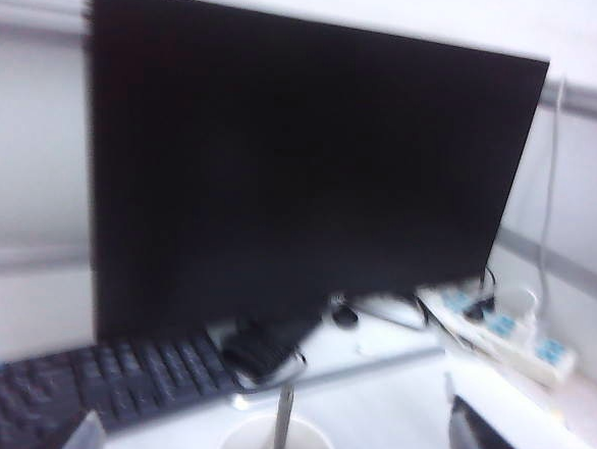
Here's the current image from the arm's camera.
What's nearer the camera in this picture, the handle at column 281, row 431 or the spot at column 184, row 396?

The handle at column 281, row 431

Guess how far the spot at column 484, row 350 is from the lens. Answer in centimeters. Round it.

68 cm

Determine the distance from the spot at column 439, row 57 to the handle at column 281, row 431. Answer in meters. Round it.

0.40 m

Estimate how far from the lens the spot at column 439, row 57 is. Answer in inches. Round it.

19 in

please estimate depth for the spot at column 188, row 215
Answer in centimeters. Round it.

43 cm

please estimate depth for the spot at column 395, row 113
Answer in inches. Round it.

19 in

